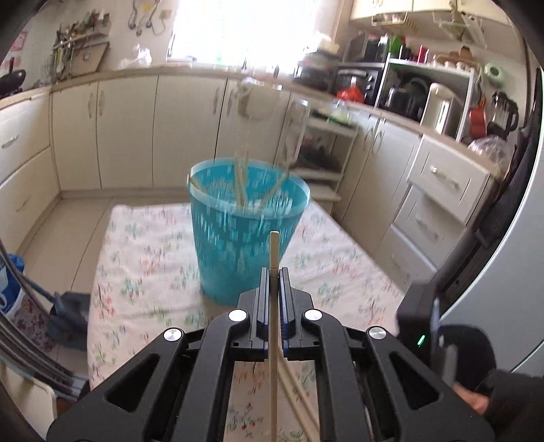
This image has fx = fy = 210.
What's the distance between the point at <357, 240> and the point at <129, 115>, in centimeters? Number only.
145.4

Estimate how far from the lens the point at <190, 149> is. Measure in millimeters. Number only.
1065

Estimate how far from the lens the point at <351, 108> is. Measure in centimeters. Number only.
108.9

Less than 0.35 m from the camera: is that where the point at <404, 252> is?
No

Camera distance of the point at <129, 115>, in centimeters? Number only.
82.0

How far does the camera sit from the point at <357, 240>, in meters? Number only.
1.126

